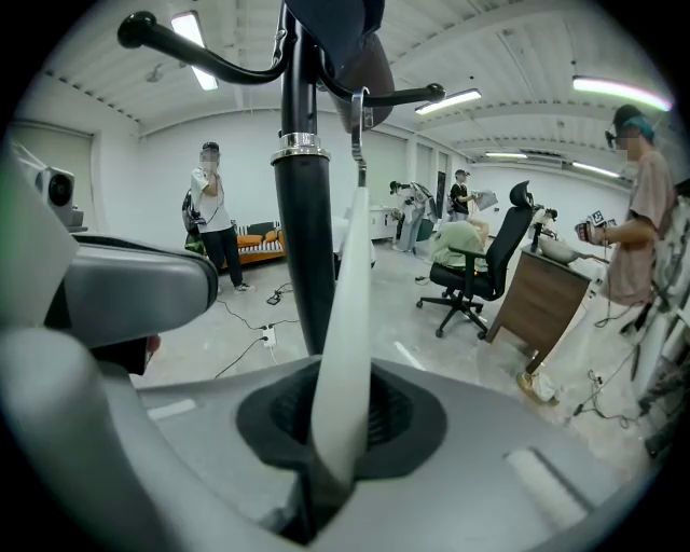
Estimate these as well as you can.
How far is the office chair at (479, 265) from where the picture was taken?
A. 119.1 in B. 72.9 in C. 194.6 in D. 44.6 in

D

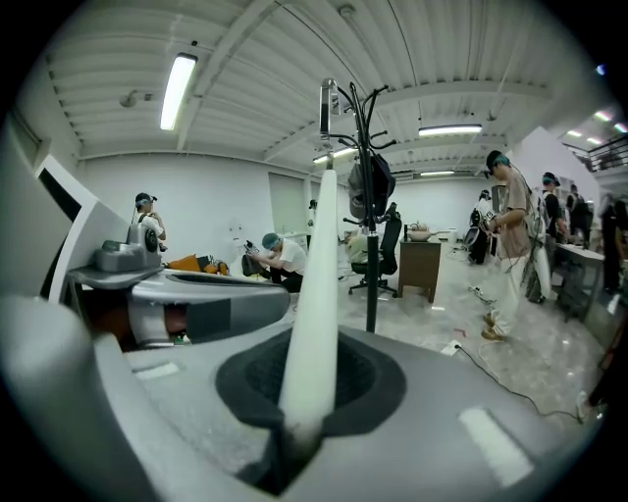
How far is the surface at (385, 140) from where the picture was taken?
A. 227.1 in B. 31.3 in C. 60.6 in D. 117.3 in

D

